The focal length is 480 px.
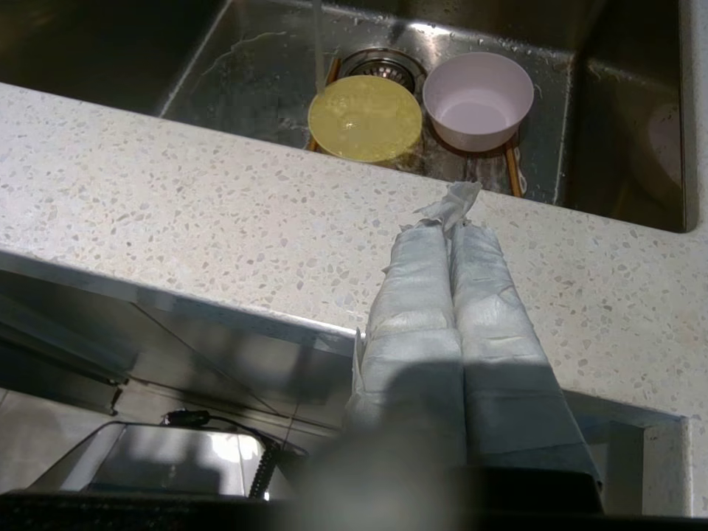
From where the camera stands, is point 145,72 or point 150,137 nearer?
point 150,137

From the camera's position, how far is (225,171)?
0.272 meters

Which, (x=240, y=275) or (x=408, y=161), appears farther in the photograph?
(x=408, y=161)

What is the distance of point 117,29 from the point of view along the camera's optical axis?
20.00 inches

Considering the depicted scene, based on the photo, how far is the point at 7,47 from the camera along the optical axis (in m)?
0.419

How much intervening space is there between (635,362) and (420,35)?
0.527m

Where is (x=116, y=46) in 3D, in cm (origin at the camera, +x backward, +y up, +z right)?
(-51.2, 22.6, -24.3)

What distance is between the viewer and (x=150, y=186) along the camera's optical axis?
10.56 inches

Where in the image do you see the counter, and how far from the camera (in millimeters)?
[145,191], 267 millimeters

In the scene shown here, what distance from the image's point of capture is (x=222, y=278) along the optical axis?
0.246 meters

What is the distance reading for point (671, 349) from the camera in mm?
218

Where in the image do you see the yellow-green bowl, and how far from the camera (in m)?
(363, 119), 0.507 m

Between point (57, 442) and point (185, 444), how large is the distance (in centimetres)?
45.2

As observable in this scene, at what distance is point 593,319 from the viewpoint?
0.744ft

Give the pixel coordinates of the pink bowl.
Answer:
(477, 100)

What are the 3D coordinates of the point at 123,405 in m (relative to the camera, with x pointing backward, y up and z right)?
(-1.059, -0.300, -0.491)

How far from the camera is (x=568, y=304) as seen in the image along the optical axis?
23.1 cm

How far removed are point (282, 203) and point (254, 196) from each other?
0.016m

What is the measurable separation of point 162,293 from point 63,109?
13.8cm
